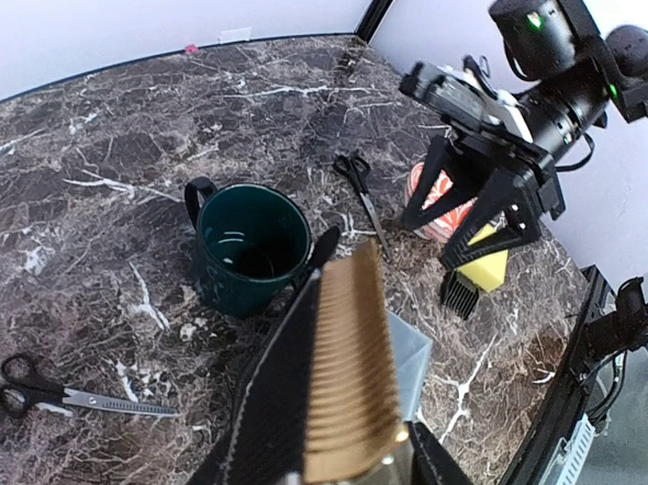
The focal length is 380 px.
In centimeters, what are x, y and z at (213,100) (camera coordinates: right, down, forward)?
(-14.5, -18.7, 45.9)

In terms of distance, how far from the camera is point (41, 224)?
0.947 feet

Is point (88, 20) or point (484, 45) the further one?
point (484, 45)

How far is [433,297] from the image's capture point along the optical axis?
1.393ft

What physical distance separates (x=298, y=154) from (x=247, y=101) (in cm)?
11.0

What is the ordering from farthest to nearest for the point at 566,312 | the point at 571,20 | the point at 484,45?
the point at 484,45 → the point at 566,312 → the point at 571,20

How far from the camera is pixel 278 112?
49.3 centimetres

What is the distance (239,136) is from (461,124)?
29.8 cm

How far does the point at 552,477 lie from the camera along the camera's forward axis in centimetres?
34.6

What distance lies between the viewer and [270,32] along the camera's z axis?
622 mm

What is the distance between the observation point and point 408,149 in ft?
1.847

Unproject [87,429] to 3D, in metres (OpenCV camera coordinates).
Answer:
(-0.181, 0.144, 0.225)

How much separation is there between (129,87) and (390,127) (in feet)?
1.291

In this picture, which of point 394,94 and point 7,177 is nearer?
point 7,177

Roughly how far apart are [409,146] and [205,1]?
0.393 meters

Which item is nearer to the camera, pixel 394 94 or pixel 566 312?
pixel 566 312

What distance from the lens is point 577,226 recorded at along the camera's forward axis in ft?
2.128

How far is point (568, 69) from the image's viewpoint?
228 millimetres

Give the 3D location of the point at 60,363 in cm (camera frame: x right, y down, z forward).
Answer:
(-21.1, 9.8, 24.1)

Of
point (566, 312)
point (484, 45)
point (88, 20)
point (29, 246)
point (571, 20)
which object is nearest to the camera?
point (571, 20)

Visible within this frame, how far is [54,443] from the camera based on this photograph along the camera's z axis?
8.15 inches

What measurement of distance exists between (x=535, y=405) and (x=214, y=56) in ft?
2.191

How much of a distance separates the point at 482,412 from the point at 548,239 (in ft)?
1.267
